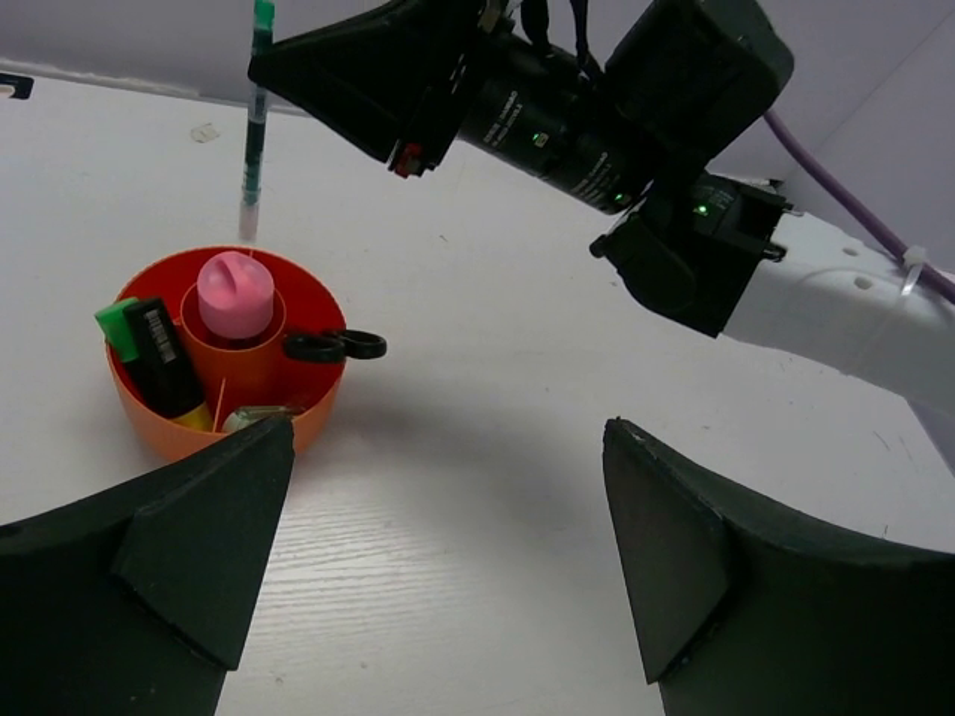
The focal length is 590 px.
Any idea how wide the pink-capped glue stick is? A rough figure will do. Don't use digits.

four centimetres

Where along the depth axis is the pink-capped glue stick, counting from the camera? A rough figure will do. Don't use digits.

thirty-three centimetres

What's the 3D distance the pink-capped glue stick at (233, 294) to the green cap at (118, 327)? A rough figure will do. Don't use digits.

eight centimetres

